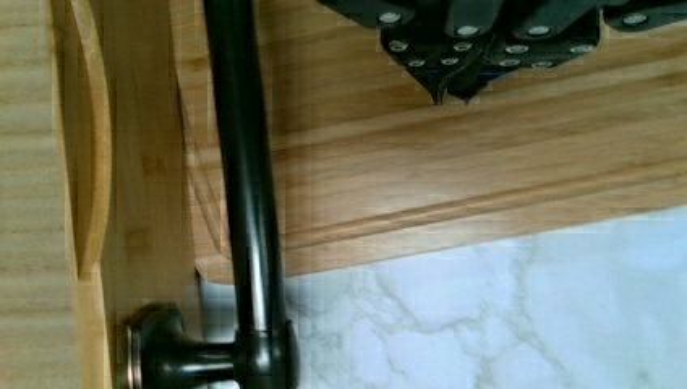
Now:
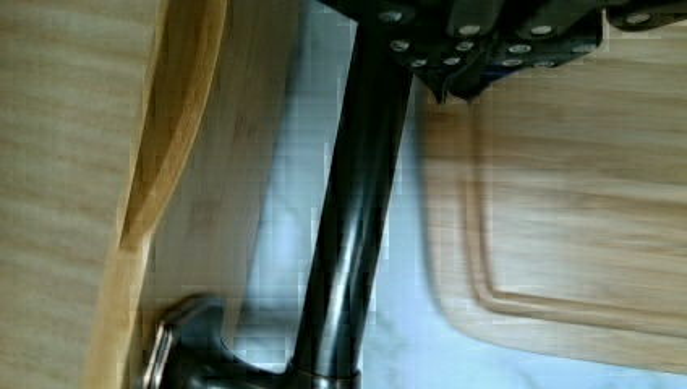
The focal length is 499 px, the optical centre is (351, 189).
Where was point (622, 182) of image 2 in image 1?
[302, 133]
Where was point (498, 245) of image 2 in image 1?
hidden
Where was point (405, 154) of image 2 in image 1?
hidden
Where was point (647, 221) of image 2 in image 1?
[326, 156]
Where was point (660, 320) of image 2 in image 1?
[356, 225]
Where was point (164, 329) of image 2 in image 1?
moved
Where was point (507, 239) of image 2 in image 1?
hidden
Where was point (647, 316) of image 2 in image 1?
[347, 225]
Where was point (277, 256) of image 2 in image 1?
hidden
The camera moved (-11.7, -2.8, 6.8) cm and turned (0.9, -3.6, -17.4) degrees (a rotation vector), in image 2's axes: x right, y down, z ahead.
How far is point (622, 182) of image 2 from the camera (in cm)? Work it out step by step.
Same point in image 1: (302, 133)
Lens distortion: small
With the camera's turn undone = (302, 133) rotated by (-0.9, 3.6, 17.4) degrees = (351, 134)
Disparity in x = 351 − 622 = -271 px
Pixels from centre = 351 − 351 = 0 px
Depth = (focal length × move right − pixels from centre × move ahead) / disparity = (499 × (-11.7) − 0 × 6.8) / (-271) = (-5838.3 − 0) / (-271) = -5838.3 / (-271) = 21.5 cm
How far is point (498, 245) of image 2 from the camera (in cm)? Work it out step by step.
Same point in image 1: hidden, so can't triangulate
Depth by eye ≈ 22.1 cm
